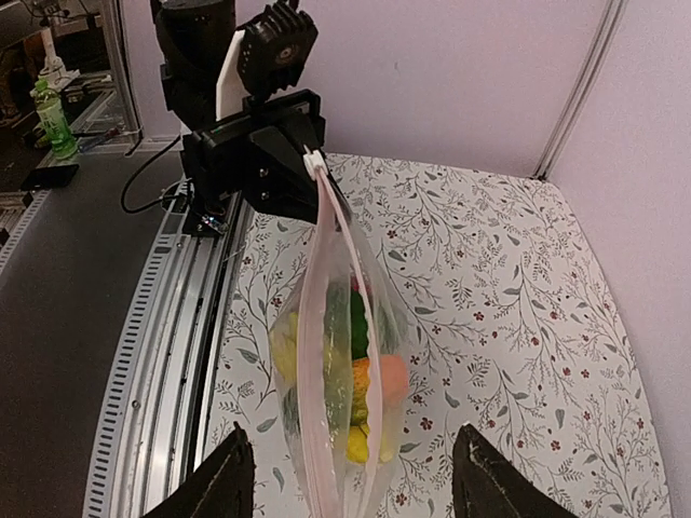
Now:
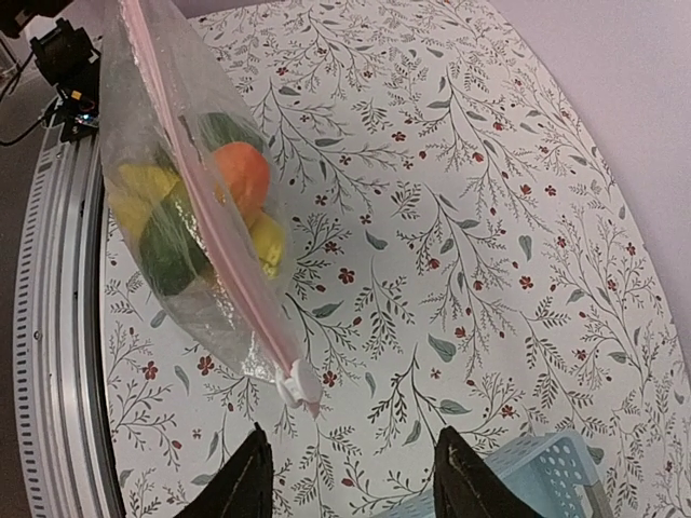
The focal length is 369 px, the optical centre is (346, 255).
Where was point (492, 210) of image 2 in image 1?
[539, 387]
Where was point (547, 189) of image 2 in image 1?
[583, 372]
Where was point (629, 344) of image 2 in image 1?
[627, 499]
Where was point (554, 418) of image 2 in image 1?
out of view
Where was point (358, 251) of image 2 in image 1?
[438, 406]
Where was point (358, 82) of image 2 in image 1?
[452, 260]
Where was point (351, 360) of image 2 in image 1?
[419, 488]
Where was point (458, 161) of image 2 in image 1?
[520, 343]
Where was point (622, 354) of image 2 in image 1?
[620, 506]
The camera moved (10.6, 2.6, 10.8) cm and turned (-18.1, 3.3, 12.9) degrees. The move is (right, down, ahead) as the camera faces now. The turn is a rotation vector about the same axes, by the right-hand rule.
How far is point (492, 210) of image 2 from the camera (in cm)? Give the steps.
In image 1: (539, 387)
Lens distortion: too large to triangulate
Estimated depth ≈ 41.1 cm
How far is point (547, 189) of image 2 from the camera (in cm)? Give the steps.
In image 1: (583, 372)
Lens distortion: too large to triangulate
Estimated depth ≈ 42.7 cm
